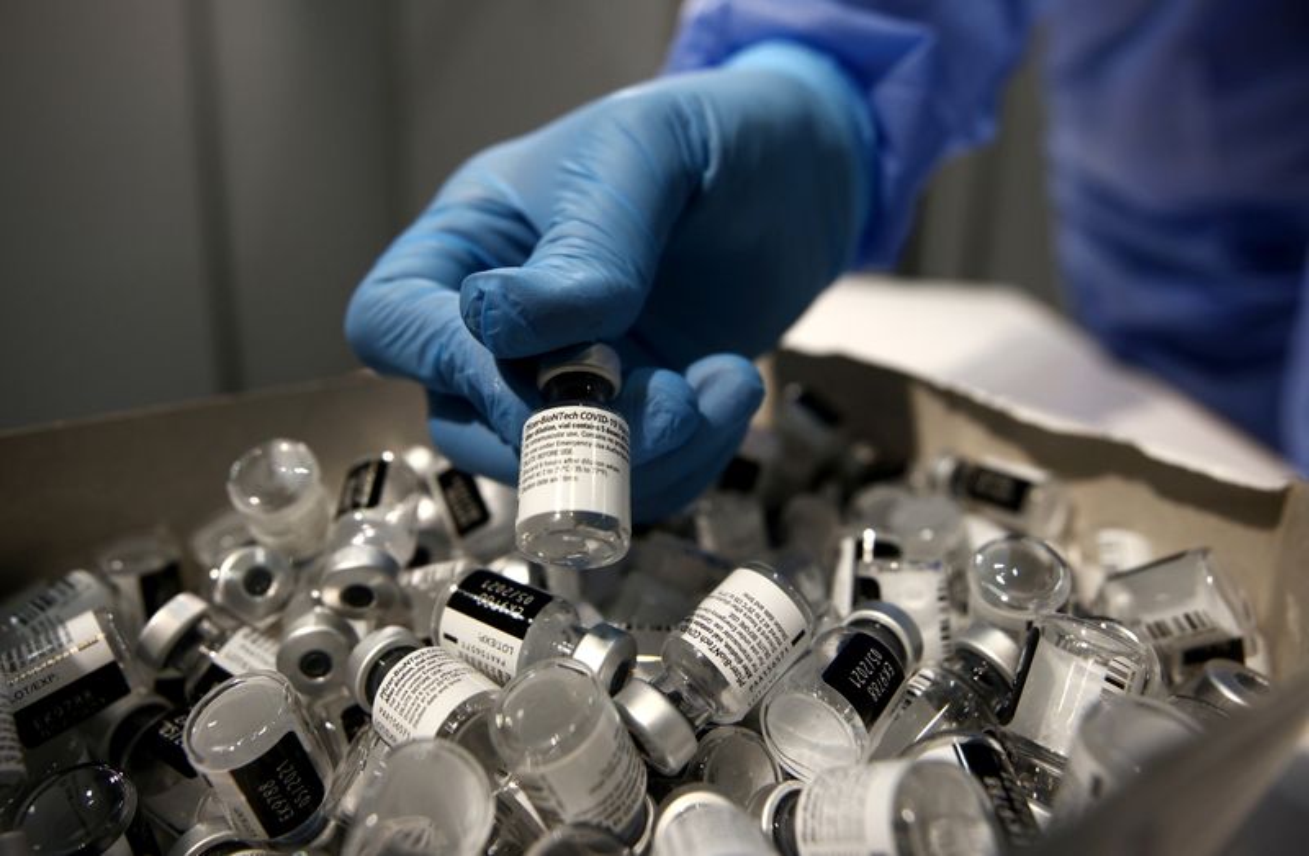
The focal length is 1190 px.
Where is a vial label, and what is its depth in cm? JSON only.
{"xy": [746, 630], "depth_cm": 16.6}
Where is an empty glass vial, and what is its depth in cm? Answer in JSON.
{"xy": [576, 465], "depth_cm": 15.5}
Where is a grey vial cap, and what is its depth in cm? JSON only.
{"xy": [656, 727], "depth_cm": 16.1}
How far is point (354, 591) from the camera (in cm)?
19.3
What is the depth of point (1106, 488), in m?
0.237
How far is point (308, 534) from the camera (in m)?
0.215
